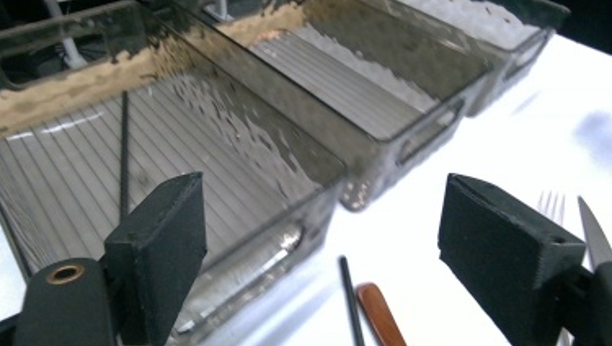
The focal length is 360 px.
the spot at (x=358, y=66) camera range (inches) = 15.6
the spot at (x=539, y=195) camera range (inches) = 12.2
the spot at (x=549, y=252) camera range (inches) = 2.6
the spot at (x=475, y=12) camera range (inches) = 18.0
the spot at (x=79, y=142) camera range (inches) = 11.3
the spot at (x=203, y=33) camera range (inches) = 12.0
